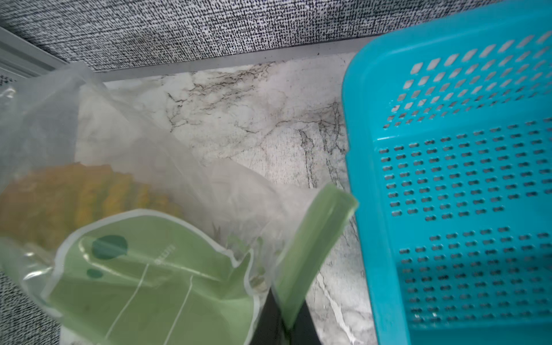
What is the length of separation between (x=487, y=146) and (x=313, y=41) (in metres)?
0.22

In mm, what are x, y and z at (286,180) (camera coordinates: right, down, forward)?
(5, 5, 222)

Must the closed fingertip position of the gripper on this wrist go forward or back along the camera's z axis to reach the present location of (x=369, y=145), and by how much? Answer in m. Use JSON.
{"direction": "forward", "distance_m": 0.022}

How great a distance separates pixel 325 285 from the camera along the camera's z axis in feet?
0.68

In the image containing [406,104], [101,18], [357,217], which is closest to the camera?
[357,217]

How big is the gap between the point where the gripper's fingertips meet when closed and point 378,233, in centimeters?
6.1

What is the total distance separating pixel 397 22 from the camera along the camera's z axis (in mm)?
227

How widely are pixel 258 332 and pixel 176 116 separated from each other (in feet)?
0.85

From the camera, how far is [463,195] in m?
0.19

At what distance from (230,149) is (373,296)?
19.6 cm

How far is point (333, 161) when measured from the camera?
214 mm

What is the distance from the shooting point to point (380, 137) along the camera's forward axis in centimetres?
20.4

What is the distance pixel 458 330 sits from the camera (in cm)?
18.2

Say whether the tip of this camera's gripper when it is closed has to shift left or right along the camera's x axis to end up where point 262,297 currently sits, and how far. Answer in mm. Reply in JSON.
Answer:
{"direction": "left", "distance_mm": 20}

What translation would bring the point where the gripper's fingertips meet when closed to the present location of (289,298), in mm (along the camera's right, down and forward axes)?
(3, -7, -22)

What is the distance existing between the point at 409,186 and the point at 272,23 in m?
0.23

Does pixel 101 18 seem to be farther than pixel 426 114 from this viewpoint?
Yes

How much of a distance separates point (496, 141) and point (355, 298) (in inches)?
8.10

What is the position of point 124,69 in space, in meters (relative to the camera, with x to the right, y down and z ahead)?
(-0.226, -0.142, 0.274)

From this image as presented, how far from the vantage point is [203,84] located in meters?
0.25

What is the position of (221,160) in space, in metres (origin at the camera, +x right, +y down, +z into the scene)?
(-0.075, -0.018, 0.237)

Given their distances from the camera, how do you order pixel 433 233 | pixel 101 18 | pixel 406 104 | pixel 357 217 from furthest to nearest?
pixel 101 18 > pixel 433 233 > pixel 406 104 > pixel 357 217

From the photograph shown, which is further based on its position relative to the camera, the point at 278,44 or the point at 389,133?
the point at 278,44

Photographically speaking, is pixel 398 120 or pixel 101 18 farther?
pixel 101 18

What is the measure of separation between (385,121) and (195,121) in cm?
22.1

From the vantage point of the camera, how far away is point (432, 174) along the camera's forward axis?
7.66 inches

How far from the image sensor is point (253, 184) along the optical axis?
0.747 feet
